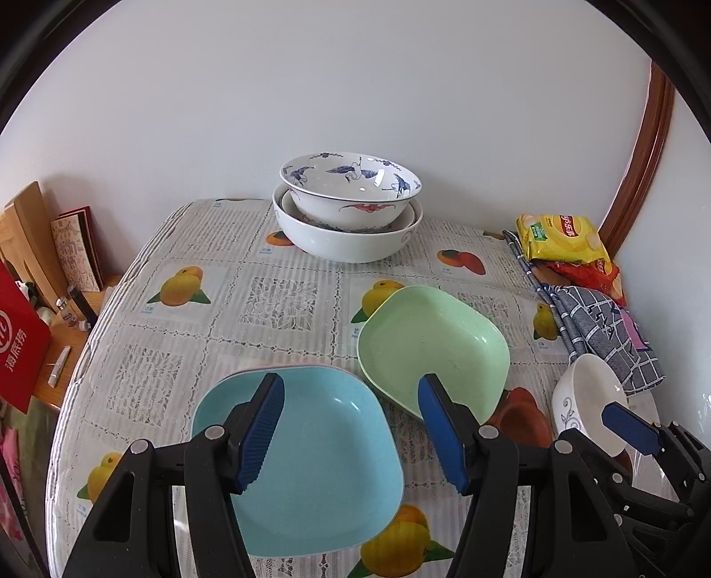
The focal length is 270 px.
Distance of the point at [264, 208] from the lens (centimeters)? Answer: 41.9 cm.
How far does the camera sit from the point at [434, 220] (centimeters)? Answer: 47.3 cm.
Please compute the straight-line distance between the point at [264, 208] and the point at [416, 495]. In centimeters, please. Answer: 44.3 cm.
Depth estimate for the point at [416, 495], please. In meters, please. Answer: 0.179 m.
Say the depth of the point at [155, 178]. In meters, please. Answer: 0.383 m.
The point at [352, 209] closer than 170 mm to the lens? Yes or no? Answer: No.
